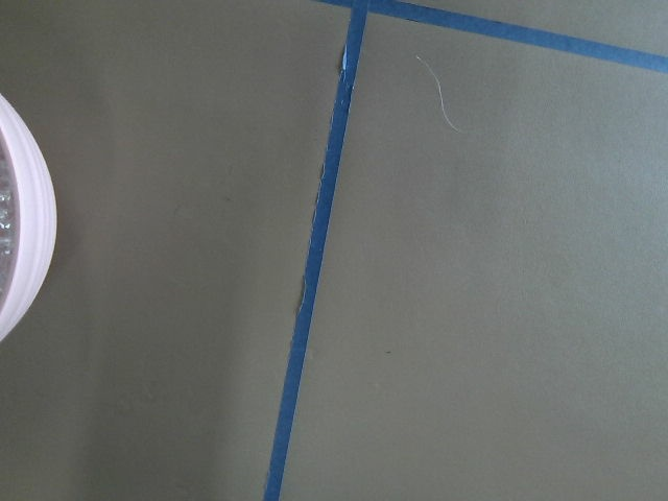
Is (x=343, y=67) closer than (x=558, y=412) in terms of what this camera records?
Yes

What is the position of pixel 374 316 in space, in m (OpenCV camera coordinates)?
(0.026, 0.045, 0.321)

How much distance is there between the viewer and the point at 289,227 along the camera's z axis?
314 millimetres

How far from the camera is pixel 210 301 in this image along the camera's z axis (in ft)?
1.034

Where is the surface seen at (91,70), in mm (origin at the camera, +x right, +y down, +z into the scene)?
(-153, -112, 302)

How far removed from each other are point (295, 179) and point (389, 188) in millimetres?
61

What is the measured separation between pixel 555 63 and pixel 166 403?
1.110 ft

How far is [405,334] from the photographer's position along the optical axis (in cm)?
32.2

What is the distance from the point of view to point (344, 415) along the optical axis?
1.063 ft

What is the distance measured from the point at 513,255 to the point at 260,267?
0.168 metres

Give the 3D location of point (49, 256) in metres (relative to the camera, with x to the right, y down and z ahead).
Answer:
(-0.154, 0.004, 0.259)

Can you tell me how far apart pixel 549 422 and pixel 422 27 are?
0.907 feet

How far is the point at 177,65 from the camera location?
304mm

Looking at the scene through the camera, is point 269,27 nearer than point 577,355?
Yes

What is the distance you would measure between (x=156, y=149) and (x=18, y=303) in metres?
0.125

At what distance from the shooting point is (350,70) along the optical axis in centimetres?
30.8

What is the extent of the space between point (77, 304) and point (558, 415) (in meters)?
0.330

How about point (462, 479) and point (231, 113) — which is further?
point (462, 479)

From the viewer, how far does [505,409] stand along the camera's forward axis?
32.9 centimetres

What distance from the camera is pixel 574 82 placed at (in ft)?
1.033

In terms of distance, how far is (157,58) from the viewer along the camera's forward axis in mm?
303
